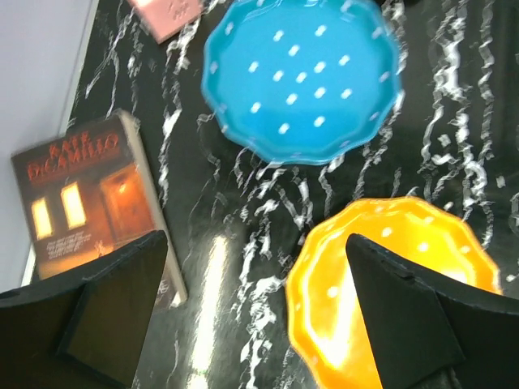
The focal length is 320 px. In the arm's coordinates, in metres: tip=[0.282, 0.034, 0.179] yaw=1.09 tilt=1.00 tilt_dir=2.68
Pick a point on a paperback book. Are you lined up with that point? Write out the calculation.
Paperback book: at (89, 194)
Spot straight below the gripper: (263, 239)
Error right in the image ≈ -0.172 m
Error up in the image ≈ 0.041 m
Image right, in the arm's axes = (cos(yaw), sin(yaw)) = (cos(1.09), sin(1.09)) = (0.462, 0.887)
Image up, in the arm's axes = (-sin(yaw), cos(yaw)) = (-0.887, 0.462)
Move = error right * image right + error up * image up = -0.172 * (0.462, 0.887) + 0.041 * (-0.887, 0.462) = (-0.116, -0.134) m
Target = tip + move = (0.282, 0.034) + (-0.116, -0.134) = (0.166, -0.100) m
Distance to move = sqrt((-0.116)^2 + (-0.134)^2) = 0.177 m
Lined up (within 0.02 m)? 0.177 >= 0.02, so no
